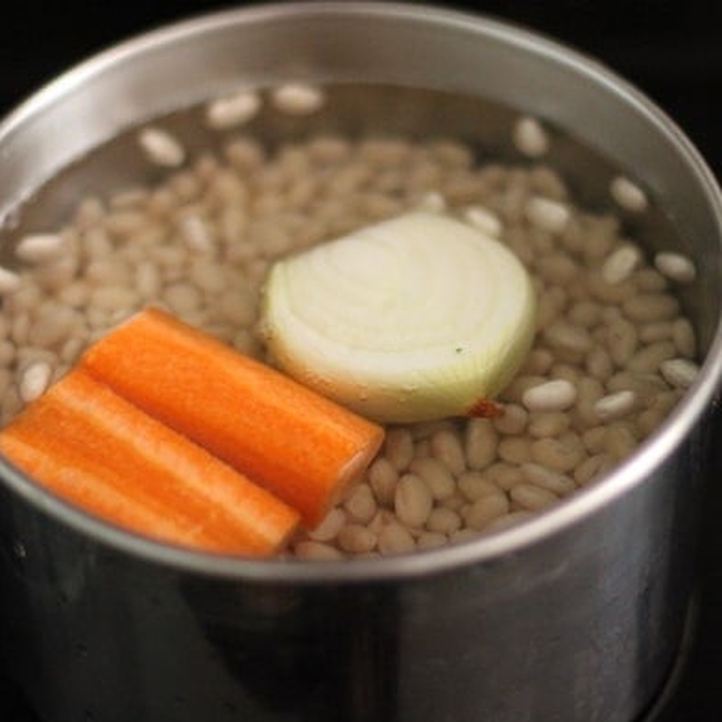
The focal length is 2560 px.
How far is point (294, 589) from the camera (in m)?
0.513
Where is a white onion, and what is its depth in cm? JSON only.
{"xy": [403, 318], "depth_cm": 61.0}
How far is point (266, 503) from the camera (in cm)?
56.6
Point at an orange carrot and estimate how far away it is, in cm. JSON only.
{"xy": [237, 409], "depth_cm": 58.6}
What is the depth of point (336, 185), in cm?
67.7
